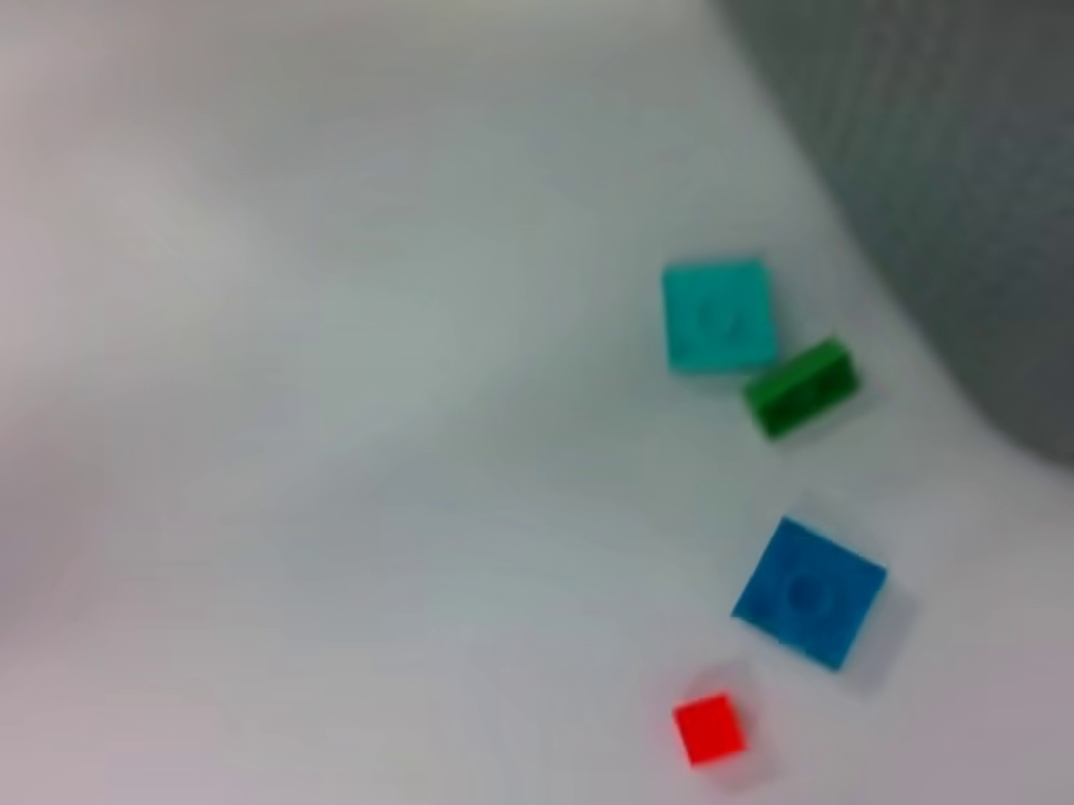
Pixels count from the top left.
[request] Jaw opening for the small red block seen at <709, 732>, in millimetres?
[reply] roughly 17 millimetres
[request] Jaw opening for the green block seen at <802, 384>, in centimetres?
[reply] Probably around 1.8 centimetres.
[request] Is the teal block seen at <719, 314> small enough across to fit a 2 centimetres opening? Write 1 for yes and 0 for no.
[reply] 0
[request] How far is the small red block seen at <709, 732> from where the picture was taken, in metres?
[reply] The camera is 0.277 metres from the small red block seen at <709, 732>.
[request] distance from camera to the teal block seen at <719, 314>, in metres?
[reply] Roughly 0.307 metres from the viewpoint.
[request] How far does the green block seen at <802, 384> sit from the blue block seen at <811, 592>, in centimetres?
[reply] They're about 6.0 centimetres apart.
